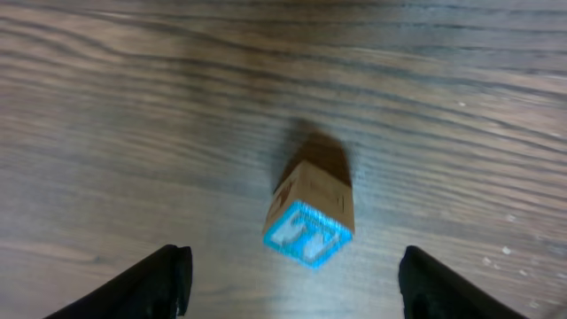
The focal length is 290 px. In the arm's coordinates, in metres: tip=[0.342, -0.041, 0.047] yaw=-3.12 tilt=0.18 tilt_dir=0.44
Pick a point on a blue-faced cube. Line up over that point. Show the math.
Blue-faced cube: at (310, 220)
Where the gripper would land: (291, 217)
Gap right in the picture ≈ 0.008 m
Gap up in the picture ≈ -0.001 m
Picture right, in the arm's axes = (cos(yaw), sin(yaw)) = (cos(-3.12), sin(-3.12)) = (-1.000, -0.022)
Picture up, in the arm's axes = (-sin(yaw), cos(yaw)) = (0.022, -1.000)
Move = gap right * picture right + gap up * picture up = 0.008 * (-1.000, -0.022) + (-0.001) * (0.022, -1.000) = (-0.008, 0.001) m
Target = tip + move = (0.342, -0.041) + (-0.008, 0.001) = (0.334, -0.040) m
Distance to move = sqrt((-0.008)^2 + 0.001^2) = 0.008 m
Lined up to begin with (within 0.02 m)? 0.008 < 0.02, so yes
